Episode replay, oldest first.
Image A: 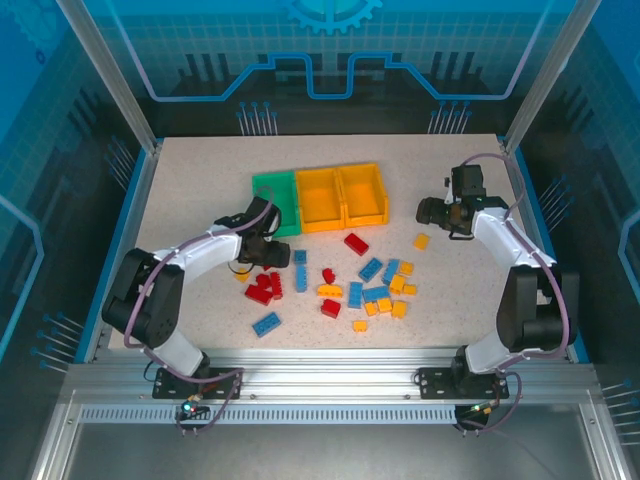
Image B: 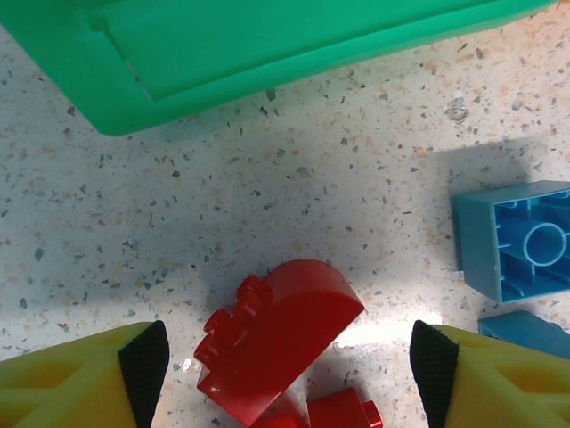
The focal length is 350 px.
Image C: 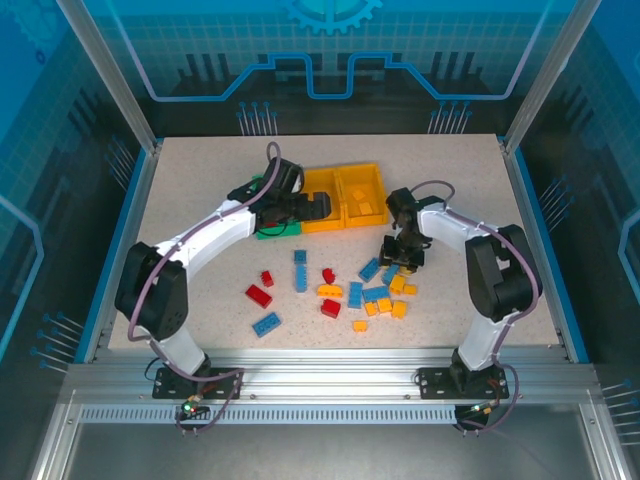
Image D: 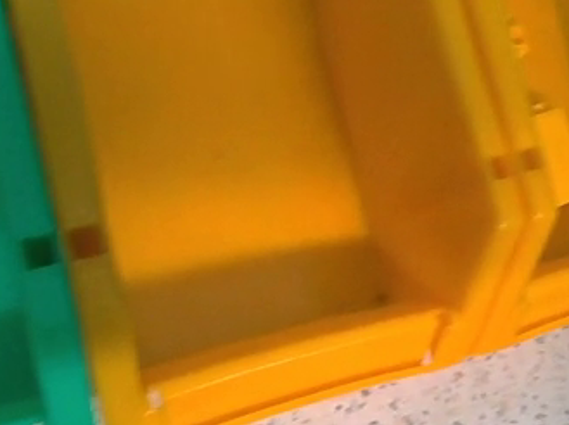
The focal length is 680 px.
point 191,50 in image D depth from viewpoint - 0.247 m
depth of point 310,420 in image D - 0.235 m
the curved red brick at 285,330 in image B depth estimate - 0.094 m
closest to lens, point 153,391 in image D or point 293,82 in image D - point 153,391 in image D
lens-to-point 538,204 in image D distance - 0.186 m
